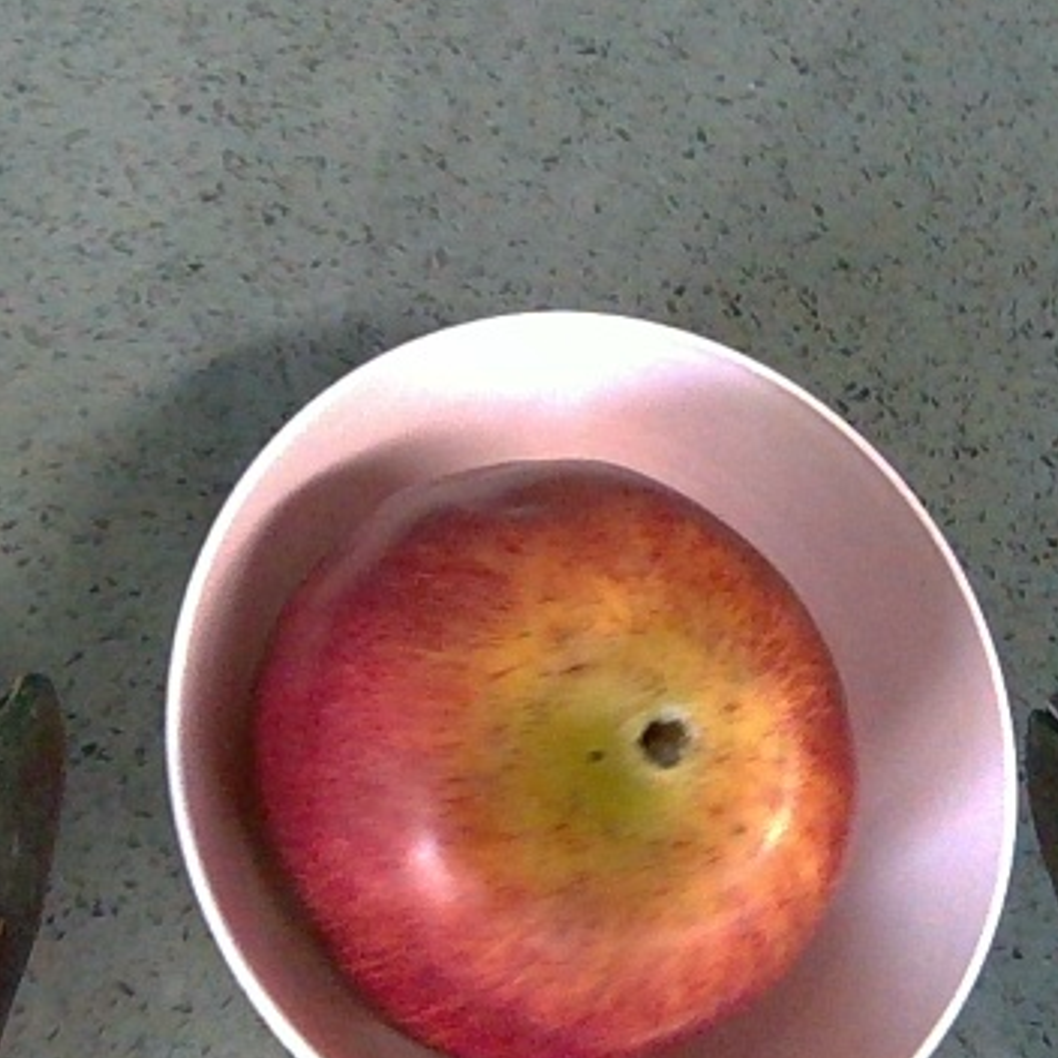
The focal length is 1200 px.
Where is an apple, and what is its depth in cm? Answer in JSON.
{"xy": [557, 746], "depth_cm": 13.7}
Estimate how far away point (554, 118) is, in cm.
25.9
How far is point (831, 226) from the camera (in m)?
0.260
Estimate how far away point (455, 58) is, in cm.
26.1
